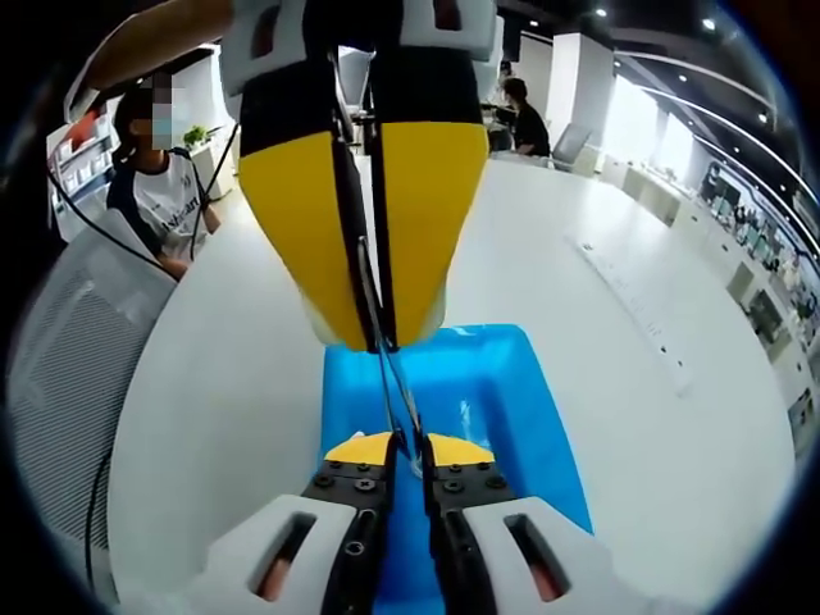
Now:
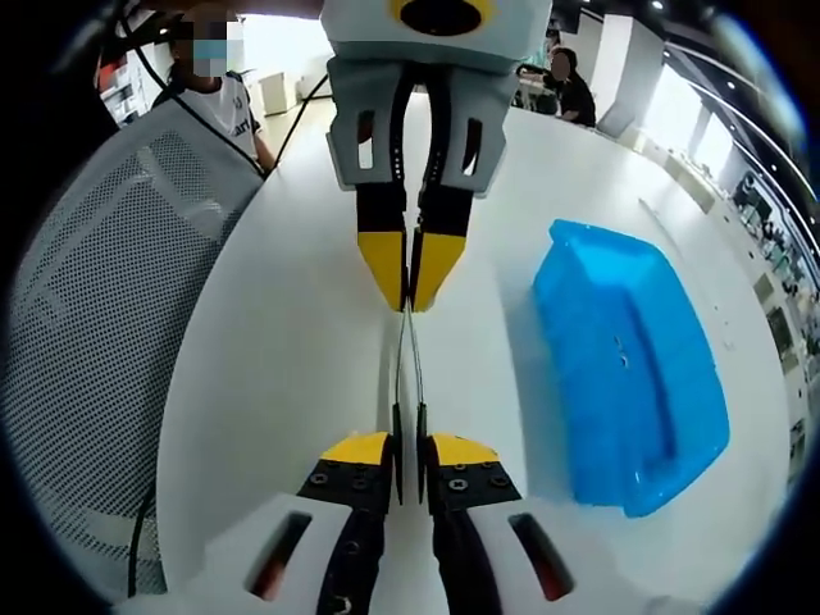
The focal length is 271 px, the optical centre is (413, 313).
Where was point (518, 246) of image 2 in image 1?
hidden
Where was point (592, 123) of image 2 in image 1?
[547, 152]
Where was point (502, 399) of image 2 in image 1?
hidden
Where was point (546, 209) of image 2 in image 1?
hidden
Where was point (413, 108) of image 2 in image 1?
hidden
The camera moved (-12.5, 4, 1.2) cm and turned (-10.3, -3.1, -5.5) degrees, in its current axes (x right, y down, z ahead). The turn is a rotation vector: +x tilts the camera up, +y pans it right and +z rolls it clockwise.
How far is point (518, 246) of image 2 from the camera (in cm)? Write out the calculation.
Same point in image 1: hidden, so can't triangulate
Depth ≈ 20.5 cm
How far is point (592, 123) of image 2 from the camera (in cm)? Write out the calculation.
Same point in image 1: (547, 152)
Lens distortion: too large to triangulate
Depth ≈ 139.6 cm
